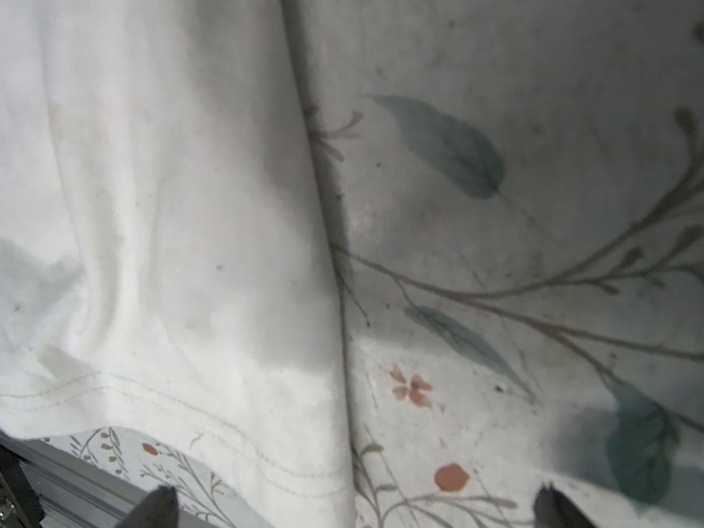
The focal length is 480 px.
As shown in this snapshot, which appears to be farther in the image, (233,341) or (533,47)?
(233,341)

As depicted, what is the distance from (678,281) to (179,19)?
0.296 feet

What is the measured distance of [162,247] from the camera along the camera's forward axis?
111mm

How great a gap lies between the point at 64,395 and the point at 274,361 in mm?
91

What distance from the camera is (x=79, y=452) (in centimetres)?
23.4

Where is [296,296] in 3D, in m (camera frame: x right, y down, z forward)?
(-0.012, 0.006, 0.107)

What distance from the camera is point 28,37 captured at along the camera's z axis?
11.4 cm

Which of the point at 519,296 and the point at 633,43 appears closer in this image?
the point at 633,43

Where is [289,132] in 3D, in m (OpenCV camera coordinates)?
(-0.012, -0.024, 0.092)

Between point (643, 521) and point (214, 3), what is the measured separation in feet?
0.405

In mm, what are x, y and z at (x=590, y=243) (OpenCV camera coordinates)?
(40, -3, 80)

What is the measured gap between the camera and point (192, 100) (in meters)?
0.084

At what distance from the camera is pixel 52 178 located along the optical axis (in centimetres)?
13.3

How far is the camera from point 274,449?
0.419 ft

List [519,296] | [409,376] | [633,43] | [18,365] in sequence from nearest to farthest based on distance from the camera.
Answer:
[633,43]
[519,296]
[409,376]
[18,365]

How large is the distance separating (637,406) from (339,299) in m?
0.062

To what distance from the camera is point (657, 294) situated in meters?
0.078

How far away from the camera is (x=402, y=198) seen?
93mm

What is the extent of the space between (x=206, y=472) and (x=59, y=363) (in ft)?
0.208

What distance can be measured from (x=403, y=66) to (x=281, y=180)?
30 mm

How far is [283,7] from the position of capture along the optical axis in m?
0.086

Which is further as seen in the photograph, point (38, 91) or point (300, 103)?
point (38, 91)

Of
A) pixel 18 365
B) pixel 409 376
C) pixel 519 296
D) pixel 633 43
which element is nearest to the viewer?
pixel 633 43
